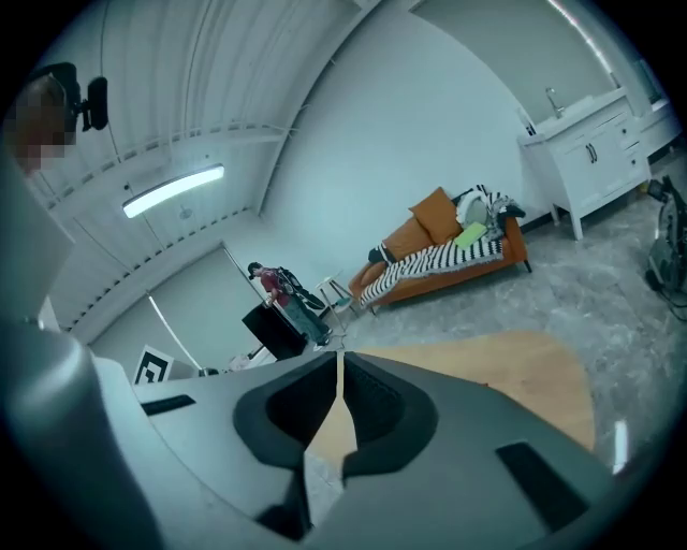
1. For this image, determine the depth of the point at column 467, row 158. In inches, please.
about 44.8 inches
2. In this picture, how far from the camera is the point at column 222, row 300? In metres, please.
about 2.776 metres
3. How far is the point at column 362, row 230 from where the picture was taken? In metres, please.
about 2.290 metres
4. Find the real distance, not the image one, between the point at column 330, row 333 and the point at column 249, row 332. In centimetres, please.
about 167.2 centimetres
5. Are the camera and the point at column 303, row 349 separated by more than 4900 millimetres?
no
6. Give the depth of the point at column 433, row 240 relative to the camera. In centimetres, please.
about 151.3 centimetres
